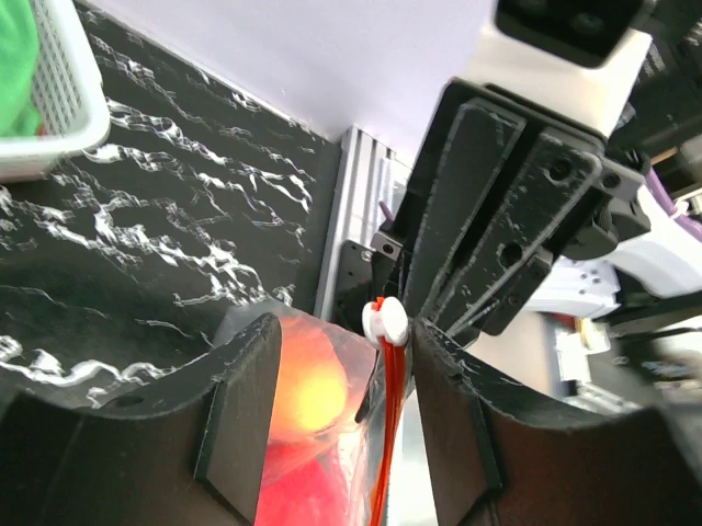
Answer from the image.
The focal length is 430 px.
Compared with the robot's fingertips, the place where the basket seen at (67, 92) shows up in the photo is higher.
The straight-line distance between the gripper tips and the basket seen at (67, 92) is 0.351 m.
